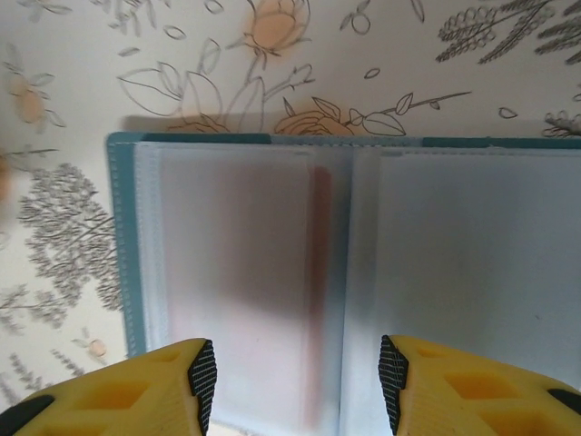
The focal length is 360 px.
Q: Camera-to-frosted sleeve at pixel x=228, y=272 range?
(A) 16 mm
(B) 31 mm
(C) 60 mm
(D) 117 mm
A: D
Q: Camera-to-reddish card at pixel x=318, y=255 range?
(A) 63 mm
(B) 106 mm
A: B
Q: Camera-to-point at x=317, y=123 range?
(A) 104 mm
(B) 214 mm
(C) 73 mm
(D) 150 mm
A: A
Q: Camera-to-point at x=94, y=212 range?
(A) 208 mm
(B) 90 mm
(C) 137 mm
A: C
Q: Camera-to-point at x=380, y=77 range?
(A) 97 mm
(B) 136 mm
A: A
Q: Camera-to-point at x=236, y=53 range?
(A) 36 mm
(B) 62 mm
(C) 108 mm
A: C
